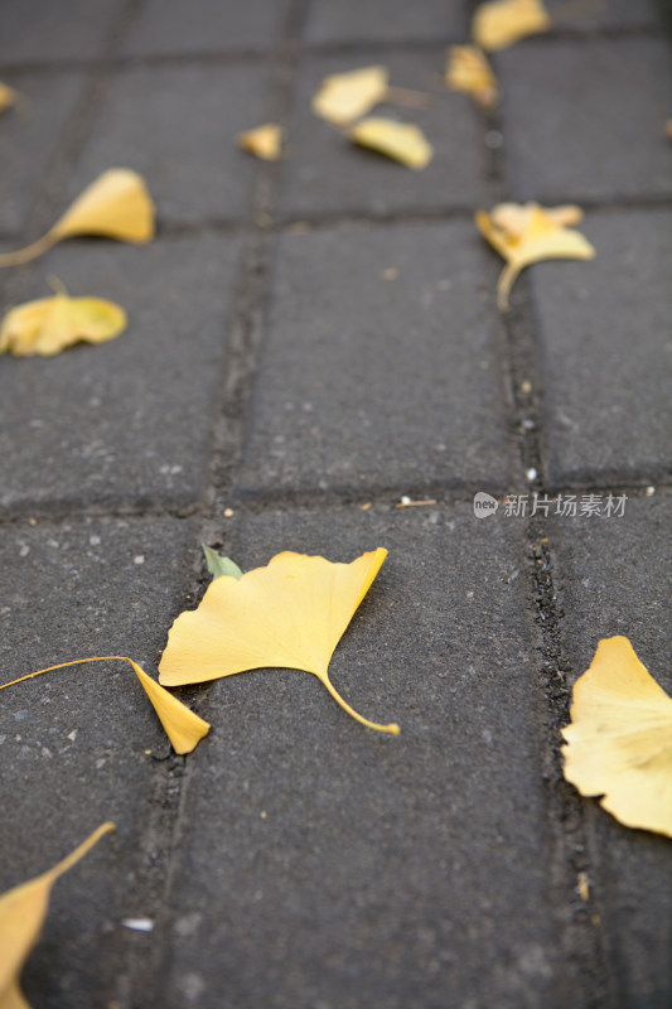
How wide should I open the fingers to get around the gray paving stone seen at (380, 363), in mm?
~104 mm.
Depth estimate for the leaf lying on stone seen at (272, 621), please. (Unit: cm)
~37.1 cm.
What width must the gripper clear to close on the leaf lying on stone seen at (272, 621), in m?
~0.075 m.
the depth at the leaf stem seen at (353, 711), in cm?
~35.6 cm.
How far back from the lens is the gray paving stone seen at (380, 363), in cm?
~46.4 cm.
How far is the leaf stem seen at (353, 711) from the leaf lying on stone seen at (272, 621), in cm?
~3.8 cm.
